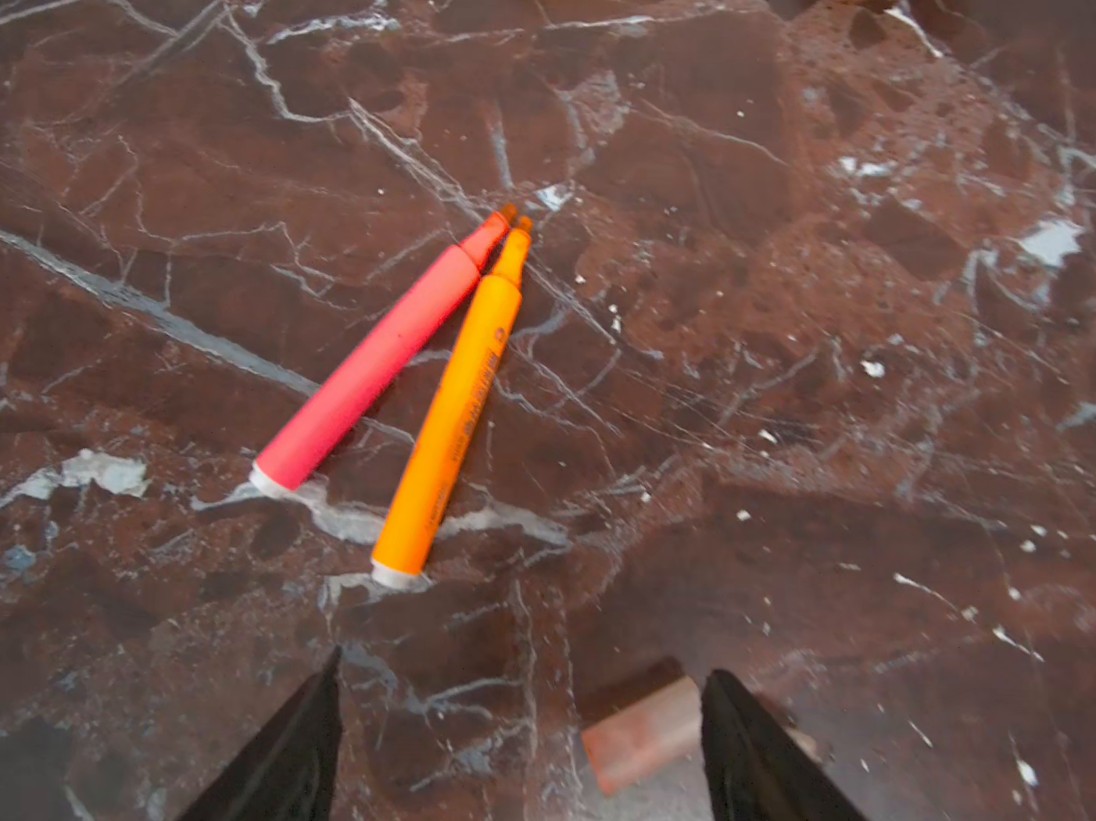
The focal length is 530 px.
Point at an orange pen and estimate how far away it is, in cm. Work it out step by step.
Location: (431, 472)
Endpoints: (387, 586), (529, 221)
Size in pixels = √((529 − 387)² + (586 − 221)²) = 392 px
True size ≈ 12.5 cm
Depth = focal length × true size / size in pixels = 530 × 12.5 / 392 = 16.9 cm
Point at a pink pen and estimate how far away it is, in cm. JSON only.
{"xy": [363, 375], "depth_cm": 17.3}
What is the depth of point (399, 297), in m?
0.192
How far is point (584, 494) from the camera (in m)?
0.173
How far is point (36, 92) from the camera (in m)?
0.224
